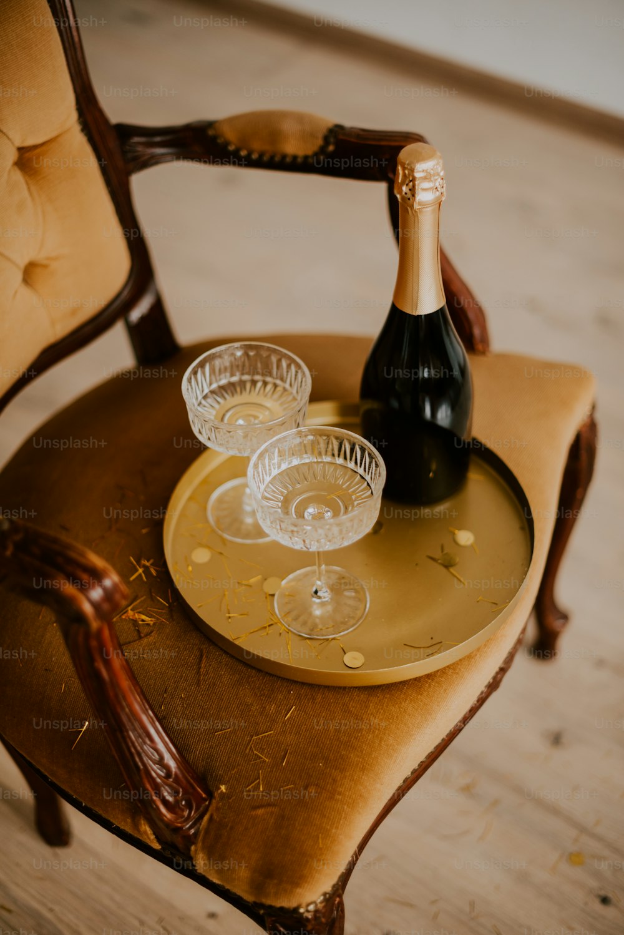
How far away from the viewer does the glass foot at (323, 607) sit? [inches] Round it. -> about 37 inches
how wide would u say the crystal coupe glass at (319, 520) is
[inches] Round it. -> about 3 inches
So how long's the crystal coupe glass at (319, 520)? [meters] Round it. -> about 0.15 meters
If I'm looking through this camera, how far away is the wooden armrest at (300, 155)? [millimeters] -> about 1081 millimeters
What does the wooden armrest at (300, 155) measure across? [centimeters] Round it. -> about 5 centimeters
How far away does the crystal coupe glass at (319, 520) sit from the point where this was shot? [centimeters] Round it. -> about 86 centimeters
